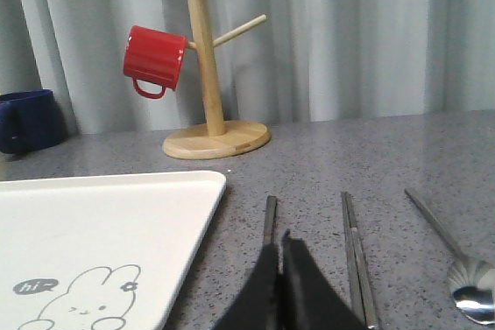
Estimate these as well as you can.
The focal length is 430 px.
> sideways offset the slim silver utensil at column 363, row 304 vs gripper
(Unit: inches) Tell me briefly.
1.9 inches to the right, roughly.
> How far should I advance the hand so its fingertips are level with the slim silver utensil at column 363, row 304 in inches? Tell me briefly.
Estimated 4.7 inches.
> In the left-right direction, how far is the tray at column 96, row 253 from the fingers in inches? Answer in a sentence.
It's 5.8 inches to the left.
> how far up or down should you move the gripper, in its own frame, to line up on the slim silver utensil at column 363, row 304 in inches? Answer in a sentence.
Shift 4.2 inches down to line up.
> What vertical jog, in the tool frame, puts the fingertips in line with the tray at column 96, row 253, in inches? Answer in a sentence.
Move the gripper 4.9 inches down.
